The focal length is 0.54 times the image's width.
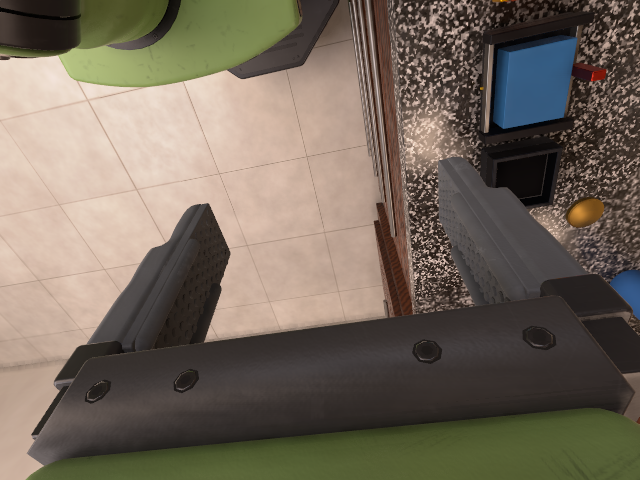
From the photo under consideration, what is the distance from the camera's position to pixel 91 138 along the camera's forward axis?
5.163ft

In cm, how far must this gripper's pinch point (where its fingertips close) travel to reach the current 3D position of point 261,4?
33.5

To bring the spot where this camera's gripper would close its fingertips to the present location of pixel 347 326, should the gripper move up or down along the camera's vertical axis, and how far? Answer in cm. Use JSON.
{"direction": "down", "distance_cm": 2.9}

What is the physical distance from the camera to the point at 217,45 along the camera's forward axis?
0.401m

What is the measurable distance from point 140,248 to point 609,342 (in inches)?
83.07

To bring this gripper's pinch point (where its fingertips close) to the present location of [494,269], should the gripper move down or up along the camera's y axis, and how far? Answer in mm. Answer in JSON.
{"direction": "down", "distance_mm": 20}

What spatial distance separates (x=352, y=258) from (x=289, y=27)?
159.6cm

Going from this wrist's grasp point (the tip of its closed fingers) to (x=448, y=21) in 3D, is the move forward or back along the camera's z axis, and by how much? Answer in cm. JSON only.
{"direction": "forward", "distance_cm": 37.3}

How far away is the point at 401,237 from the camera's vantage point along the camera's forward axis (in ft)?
3.305

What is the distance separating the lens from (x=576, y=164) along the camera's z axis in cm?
65.0

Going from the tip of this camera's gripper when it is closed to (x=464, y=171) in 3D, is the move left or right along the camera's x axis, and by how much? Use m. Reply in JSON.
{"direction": "right", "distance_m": 0.049}

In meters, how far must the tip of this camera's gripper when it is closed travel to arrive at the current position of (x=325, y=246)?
1.741

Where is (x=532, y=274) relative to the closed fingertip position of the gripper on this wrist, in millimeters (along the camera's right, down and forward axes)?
(47, 21, -71)

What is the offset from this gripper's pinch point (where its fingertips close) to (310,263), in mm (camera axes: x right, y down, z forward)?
(-55, 142, 1806)

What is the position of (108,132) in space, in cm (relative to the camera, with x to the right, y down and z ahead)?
(-92.9, -47.2, 155.8)

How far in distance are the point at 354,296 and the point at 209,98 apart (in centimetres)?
129.4

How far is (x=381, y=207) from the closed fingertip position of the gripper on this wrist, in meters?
1.579

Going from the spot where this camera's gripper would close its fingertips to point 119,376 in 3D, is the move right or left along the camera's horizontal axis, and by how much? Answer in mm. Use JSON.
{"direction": "left", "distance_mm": 41}

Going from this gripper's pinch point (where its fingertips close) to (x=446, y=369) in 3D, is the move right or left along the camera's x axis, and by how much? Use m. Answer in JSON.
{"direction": "right", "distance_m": 0.018}

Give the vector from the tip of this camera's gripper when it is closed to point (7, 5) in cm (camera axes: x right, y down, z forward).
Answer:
(-19.3, -13.0, 6.3)
